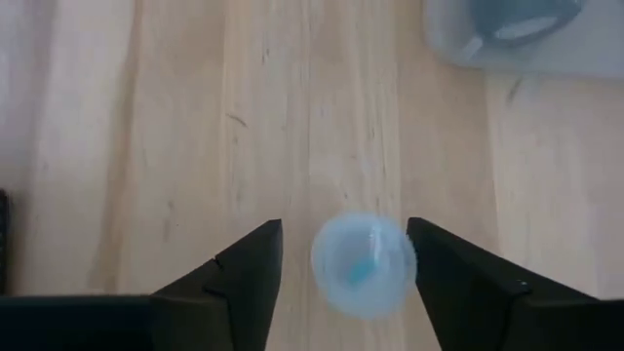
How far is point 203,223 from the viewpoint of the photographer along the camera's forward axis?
0.15 m

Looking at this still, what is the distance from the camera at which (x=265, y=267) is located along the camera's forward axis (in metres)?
0.08

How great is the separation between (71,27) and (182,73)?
6.7 cm

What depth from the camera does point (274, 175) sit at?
0.16 m

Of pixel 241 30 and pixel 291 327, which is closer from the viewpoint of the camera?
pixel 291 327

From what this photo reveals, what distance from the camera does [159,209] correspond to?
15.3cm

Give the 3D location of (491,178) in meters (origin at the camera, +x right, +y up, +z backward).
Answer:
(0.088, -0.001, -0.156)

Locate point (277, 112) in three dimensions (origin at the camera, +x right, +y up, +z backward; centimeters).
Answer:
(-1.9, 3.3, -16.1)

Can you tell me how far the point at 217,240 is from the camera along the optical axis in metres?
0.15

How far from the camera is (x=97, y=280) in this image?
148 mm

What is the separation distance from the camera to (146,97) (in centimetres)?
16.2

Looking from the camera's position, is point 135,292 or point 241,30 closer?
point 135,292

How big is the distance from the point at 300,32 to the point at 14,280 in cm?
18.5

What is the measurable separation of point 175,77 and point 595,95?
21.9 centimetres

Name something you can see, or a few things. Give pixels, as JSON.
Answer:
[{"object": "white vial", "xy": [363, 263]}]

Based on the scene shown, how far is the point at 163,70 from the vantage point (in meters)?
0.16

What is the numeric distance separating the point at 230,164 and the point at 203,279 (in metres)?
0.10
